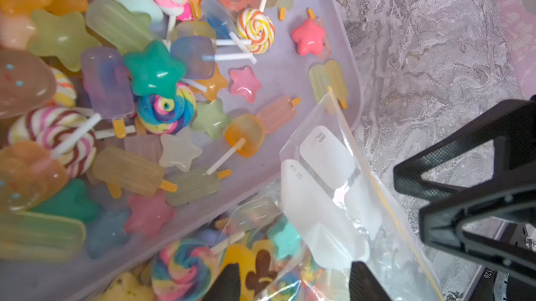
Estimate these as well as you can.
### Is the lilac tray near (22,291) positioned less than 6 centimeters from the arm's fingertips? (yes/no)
No

